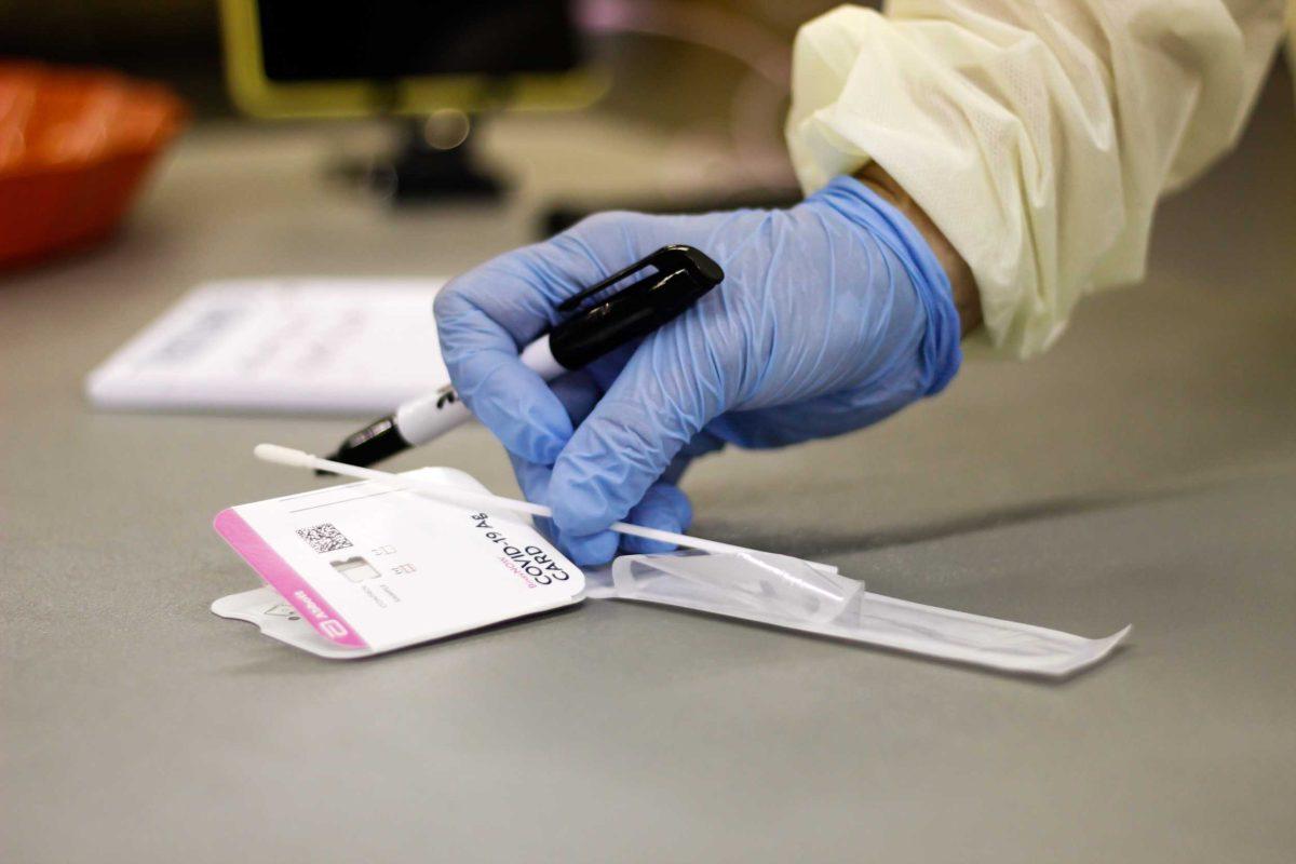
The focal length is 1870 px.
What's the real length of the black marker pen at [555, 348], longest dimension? 13.0 cm
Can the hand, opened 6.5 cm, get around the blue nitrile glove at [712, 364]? no
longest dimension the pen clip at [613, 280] 3.9 cm
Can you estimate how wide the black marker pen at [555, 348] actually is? 1.3 cm
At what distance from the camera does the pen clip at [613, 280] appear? 56.4 cm
